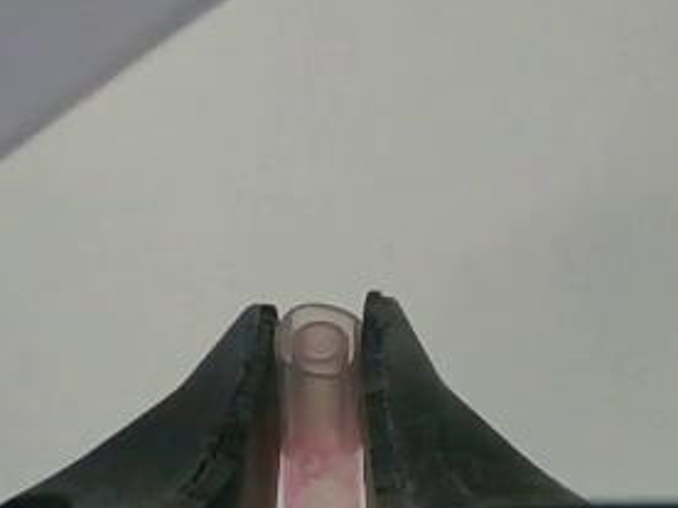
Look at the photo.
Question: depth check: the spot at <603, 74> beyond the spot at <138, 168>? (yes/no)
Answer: No.

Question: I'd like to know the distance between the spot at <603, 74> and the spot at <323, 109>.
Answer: 6.0 inches.

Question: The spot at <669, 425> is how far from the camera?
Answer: 12.8 inches.

